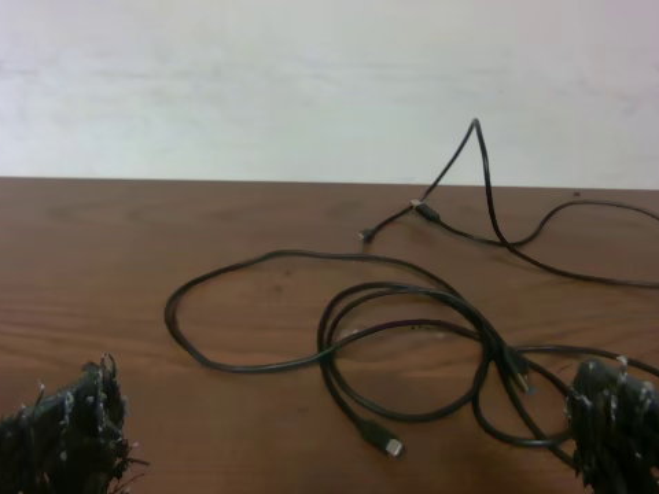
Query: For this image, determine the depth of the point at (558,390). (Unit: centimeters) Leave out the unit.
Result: 30
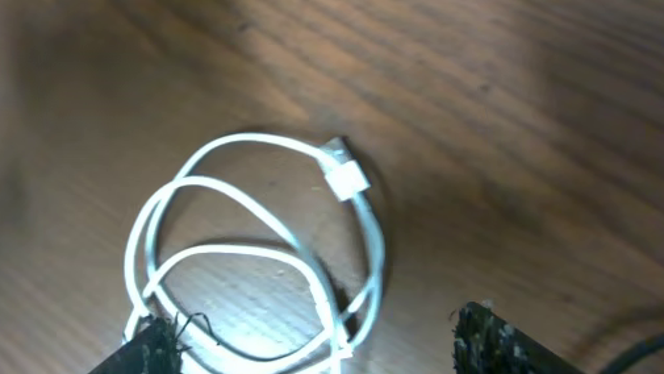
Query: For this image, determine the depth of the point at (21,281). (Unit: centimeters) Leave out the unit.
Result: 20
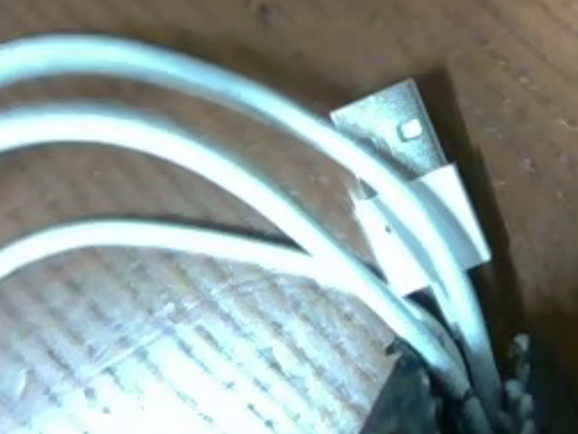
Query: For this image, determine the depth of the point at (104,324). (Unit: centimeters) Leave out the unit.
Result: 11
